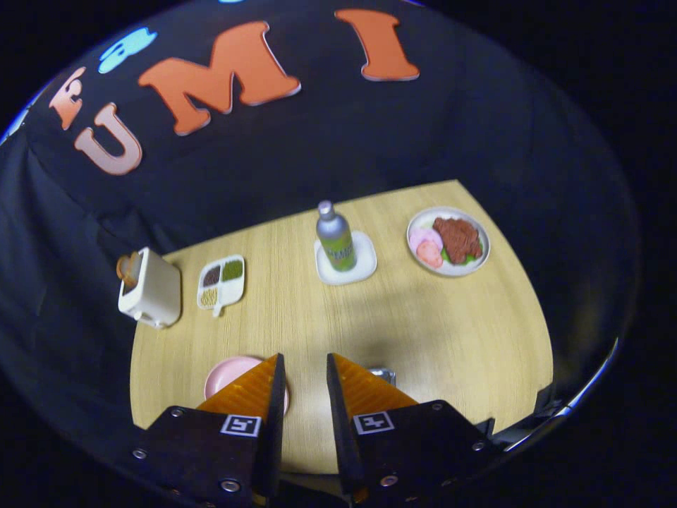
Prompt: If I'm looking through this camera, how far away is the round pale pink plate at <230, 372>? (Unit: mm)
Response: 388

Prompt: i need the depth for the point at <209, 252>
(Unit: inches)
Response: 24.6

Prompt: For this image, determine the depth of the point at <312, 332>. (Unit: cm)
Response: 43.7

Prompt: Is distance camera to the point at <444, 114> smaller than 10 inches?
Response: No

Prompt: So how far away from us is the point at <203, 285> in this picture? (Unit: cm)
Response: 54.1

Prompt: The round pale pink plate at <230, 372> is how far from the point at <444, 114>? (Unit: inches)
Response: 35.2

